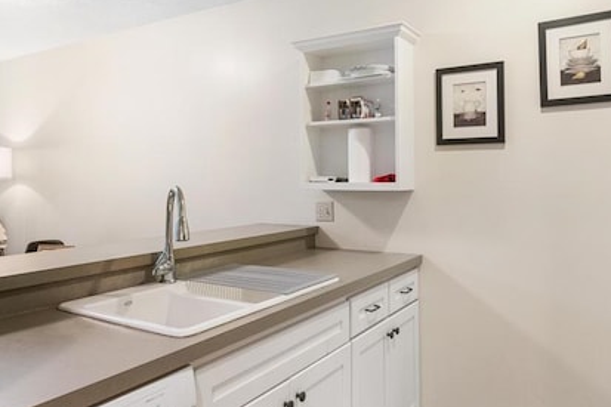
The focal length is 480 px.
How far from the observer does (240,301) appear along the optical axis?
1623 mm

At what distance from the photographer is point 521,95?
7.34 feet

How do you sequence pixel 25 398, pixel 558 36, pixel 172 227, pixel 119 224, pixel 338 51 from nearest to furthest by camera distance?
pixel 25 398, pixel 172 227, pixel 558 36, pixel 338 51, pixel 119 224

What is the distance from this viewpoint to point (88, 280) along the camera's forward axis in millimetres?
1622

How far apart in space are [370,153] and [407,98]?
0.34m

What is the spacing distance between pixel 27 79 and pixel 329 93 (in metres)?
3.05

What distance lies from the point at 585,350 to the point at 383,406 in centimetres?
91

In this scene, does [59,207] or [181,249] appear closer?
[181,249]

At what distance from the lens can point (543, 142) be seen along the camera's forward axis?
220 centimetres

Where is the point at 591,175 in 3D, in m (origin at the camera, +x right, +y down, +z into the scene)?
(1.23, -0.12, 2.10)

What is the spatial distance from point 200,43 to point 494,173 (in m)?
2.08

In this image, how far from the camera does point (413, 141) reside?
2.48 meters

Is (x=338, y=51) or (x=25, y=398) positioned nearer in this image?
(x=25, y=398)

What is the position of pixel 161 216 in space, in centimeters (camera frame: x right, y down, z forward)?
(-104, 9, 348)

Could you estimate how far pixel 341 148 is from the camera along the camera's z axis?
107 inches

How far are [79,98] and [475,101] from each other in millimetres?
3091

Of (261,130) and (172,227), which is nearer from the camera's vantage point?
(172,227)

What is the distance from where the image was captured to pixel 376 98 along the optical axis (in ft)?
8.50

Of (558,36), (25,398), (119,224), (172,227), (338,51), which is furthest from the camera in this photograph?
(119,224)

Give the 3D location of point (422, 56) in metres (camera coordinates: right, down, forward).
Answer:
(0.60, -0.75, 2.46)

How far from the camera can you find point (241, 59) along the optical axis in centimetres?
304

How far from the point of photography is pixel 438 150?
244 centimetres

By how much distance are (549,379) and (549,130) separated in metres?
1.11
